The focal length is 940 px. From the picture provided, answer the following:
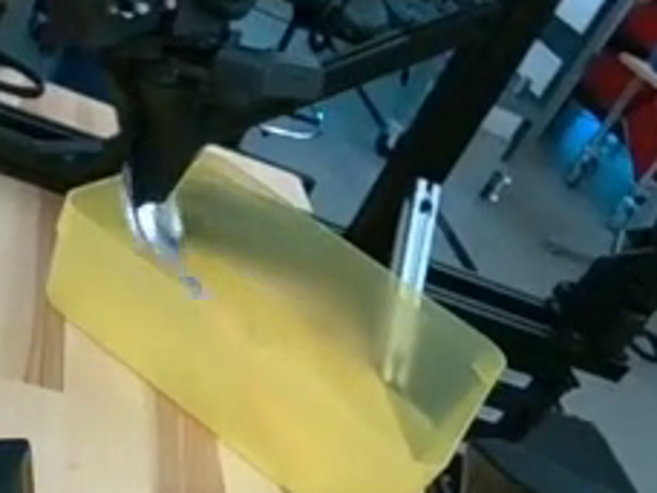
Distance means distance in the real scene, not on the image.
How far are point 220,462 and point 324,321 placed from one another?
7.33 inches

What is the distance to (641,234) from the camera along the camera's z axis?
801mm

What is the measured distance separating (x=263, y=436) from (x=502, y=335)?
0.357 m

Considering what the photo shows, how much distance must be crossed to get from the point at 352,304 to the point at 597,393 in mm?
2648

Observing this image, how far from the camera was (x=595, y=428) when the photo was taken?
9.193 feet

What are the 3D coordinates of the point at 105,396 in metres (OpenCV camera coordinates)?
(-0.121, 0.081, 0.489)

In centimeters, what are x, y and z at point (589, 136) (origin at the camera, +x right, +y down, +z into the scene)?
(118.9, -50.2, 470.2)

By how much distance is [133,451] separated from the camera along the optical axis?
1.527 ft

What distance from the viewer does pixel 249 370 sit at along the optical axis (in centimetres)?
49.2

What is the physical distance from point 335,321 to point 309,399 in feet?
0.584

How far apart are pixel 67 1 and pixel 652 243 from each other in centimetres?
51.9

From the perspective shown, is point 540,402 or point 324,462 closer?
point 324,462

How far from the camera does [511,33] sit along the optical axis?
0.663 meters

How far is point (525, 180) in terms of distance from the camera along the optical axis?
451.9 cm

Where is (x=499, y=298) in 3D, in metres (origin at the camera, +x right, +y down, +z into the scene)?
(0.142, 0.046, 0.835)

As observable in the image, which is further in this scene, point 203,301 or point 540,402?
point 540,402

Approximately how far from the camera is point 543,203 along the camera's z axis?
440.1cm

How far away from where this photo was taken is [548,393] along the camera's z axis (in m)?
0.844

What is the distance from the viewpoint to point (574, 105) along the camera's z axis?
4.730 metres

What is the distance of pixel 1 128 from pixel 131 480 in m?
0.317
